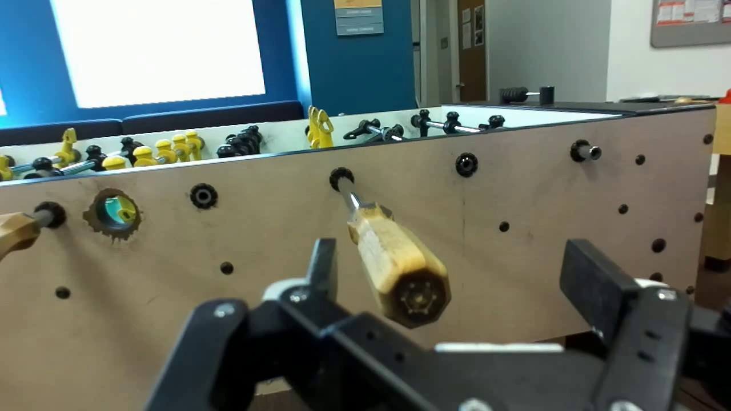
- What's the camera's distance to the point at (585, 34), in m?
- 2.818 metres or so.
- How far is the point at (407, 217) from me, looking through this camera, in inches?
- Depth: 18.9 inches.
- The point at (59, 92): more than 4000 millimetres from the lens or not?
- no
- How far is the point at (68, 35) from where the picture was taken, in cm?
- Maybe 221.2 centimetres.
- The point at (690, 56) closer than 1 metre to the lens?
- no
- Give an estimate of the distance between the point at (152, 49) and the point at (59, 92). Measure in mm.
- I'd say 537 millimetres.
